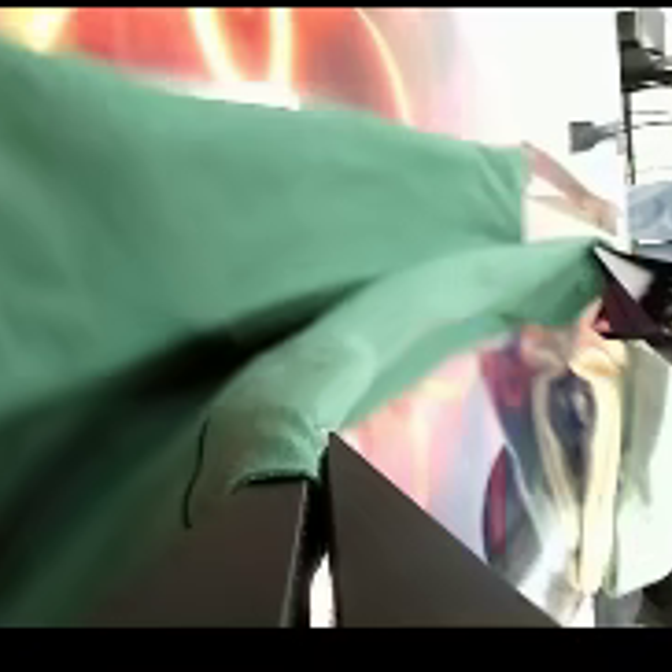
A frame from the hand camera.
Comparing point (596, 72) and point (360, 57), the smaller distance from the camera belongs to point (360, 57).
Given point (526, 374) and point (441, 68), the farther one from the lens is point (526, 374).
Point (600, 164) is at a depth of 102.3 centimeters.
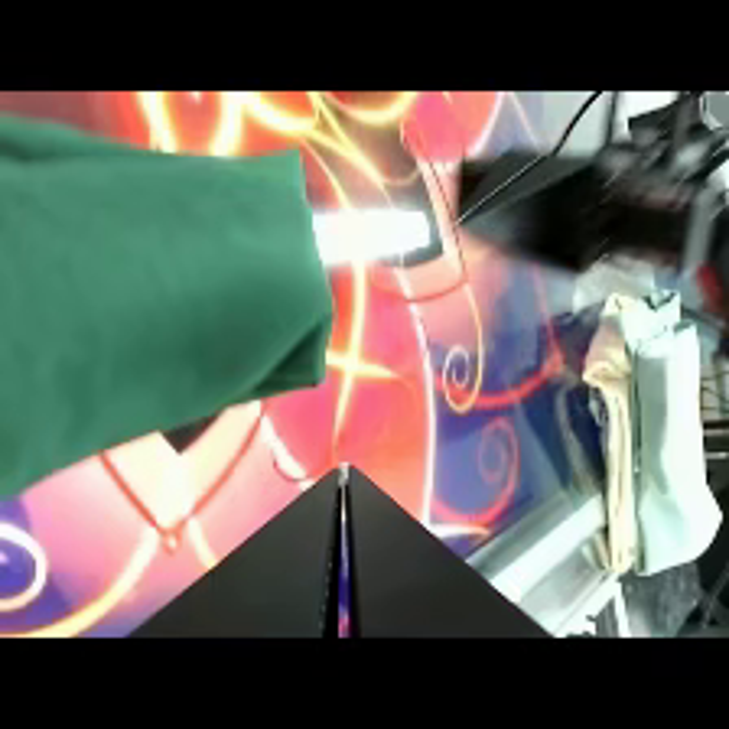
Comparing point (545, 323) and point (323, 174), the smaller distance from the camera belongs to point (323, 174).
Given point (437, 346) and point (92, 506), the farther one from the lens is point (437, 346).
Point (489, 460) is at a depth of 78.6 centimeters.
